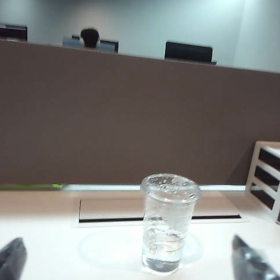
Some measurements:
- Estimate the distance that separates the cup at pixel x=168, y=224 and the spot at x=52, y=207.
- 308 mm
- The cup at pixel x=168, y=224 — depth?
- Looks like 399 mm.
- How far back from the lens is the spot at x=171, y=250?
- 416 mm from the camera.
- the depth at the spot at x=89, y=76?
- It's roughly 584 mm from the lens.
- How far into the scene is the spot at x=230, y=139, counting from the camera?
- 690 mm or so.
